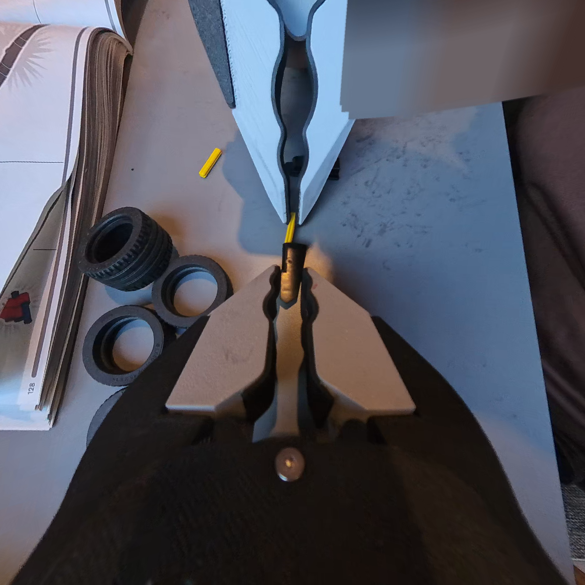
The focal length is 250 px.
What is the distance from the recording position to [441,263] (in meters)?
0.159

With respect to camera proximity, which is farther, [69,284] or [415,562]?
[69,284]

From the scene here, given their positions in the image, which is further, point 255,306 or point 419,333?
point 419,333

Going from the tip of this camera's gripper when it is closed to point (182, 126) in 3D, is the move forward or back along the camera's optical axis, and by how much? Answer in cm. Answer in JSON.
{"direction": "forward", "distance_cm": 2.7}

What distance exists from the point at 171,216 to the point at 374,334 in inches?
5.83

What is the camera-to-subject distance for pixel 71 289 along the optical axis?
5.50 inches

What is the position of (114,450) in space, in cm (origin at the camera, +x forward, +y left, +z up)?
(5.5, 4.0, -3.6)

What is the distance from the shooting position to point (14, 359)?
12.5 cm

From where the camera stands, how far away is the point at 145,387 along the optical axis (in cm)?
6.9

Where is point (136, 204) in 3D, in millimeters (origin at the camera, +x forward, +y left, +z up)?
(164, 105, 59)

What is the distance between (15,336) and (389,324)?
20.4 centimetres

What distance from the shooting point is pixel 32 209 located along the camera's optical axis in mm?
139

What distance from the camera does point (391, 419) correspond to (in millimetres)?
62

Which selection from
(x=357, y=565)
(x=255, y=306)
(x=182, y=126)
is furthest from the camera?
(x=182, y=126)

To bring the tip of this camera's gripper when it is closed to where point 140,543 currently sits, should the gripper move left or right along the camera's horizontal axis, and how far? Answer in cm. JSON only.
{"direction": "left", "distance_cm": 2.5}

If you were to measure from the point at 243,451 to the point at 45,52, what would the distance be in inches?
9.76

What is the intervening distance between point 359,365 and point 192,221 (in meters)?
0.141

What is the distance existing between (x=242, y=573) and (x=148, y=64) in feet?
0.950

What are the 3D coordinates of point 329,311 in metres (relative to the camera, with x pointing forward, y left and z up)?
(0.097, -0.015, -0.008)

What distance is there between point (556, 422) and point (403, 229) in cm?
20.8

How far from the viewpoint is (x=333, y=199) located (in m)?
0.168

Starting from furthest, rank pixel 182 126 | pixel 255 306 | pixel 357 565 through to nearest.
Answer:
pixel 182 126 → pixel 255 306 → pixel 357 565

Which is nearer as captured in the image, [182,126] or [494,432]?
[494,432]

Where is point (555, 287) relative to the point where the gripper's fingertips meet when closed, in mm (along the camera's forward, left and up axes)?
(1, -164, -12)

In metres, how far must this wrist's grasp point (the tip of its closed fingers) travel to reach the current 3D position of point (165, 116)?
0.151

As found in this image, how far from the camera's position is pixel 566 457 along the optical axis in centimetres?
22.0

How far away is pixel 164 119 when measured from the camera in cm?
18.0
